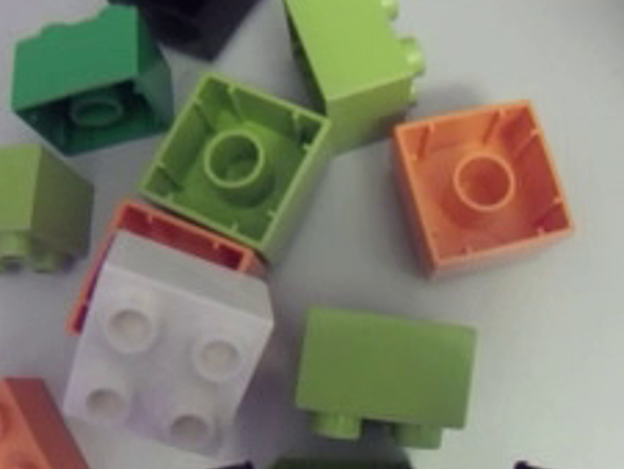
1. How much is the width of the neighbour lime brick, in m? A rough figure will do. Number only.
0.02
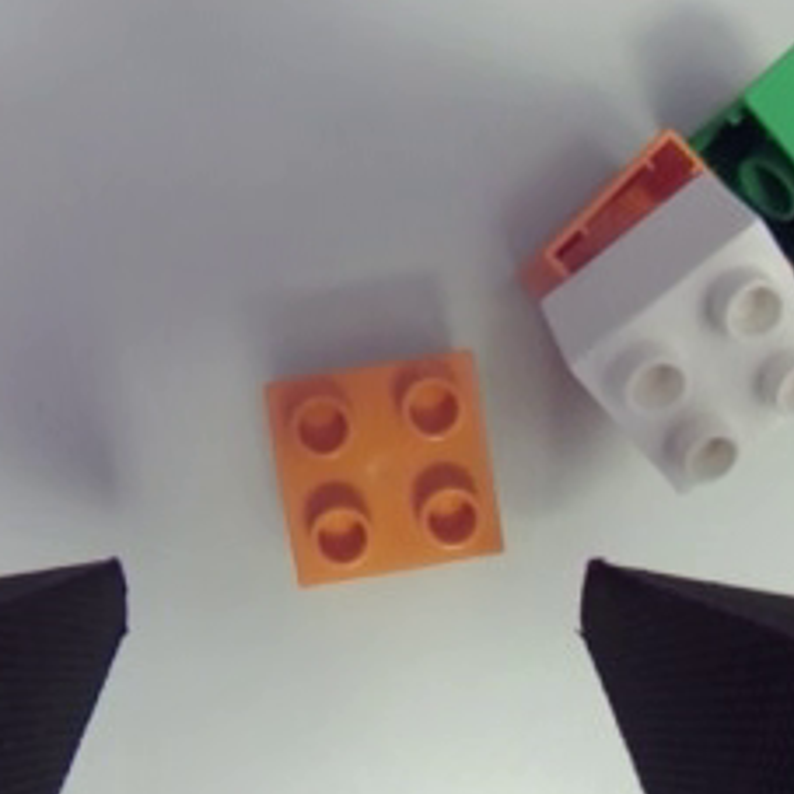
2. How much is the width of the orange brick, in m? A rough figure will do. Number only.
0.03
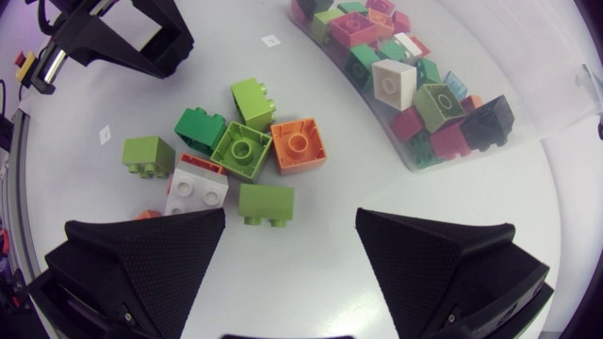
3. How much is the width of the light green brick at 266,203, in m? A rough figure will do. Number only.
0.02
